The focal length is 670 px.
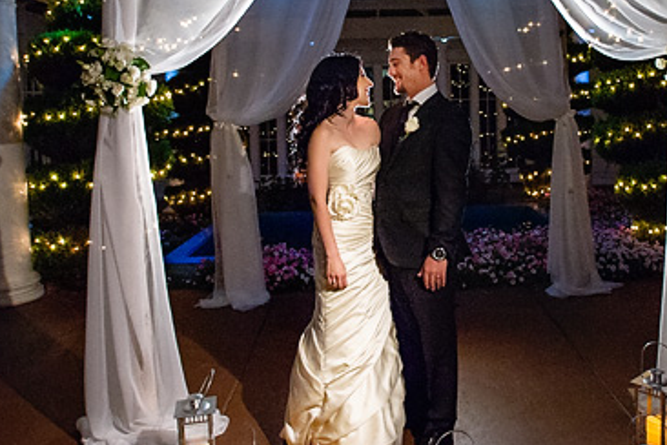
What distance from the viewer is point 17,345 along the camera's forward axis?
5.17 metres

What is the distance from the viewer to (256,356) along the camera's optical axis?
15.2 feet

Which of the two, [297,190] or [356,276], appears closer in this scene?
[356,276]

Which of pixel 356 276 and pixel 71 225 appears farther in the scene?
pixel 71 225

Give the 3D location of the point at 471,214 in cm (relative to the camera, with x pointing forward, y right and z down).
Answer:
(1001, 208, -14)

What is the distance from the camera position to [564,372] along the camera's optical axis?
4027 mm

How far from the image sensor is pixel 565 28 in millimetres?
7874

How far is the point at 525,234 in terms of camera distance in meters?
7.31

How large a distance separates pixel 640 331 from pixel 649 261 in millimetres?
1770

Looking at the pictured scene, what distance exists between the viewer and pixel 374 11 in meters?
11.7

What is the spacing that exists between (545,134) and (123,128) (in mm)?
7809

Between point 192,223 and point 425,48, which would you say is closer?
point 425,48

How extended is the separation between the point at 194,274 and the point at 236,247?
122 cm

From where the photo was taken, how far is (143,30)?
3.18 m

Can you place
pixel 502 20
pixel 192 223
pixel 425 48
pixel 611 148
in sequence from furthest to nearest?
pixel 192 223, pixel 611 148, pixel 502 20, pixel 425 48

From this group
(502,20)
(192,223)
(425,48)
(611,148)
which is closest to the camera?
(425,48)

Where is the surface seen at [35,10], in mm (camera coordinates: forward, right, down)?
(10504, -4548, -3291)

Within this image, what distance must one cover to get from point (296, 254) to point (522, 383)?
3.40 meters

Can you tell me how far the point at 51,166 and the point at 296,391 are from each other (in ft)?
15.5

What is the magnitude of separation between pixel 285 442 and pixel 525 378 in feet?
4.91

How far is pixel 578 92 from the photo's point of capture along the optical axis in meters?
8.10

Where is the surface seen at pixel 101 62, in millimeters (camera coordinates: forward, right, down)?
(3124, -1052, -737)

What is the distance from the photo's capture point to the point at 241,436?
3502mm
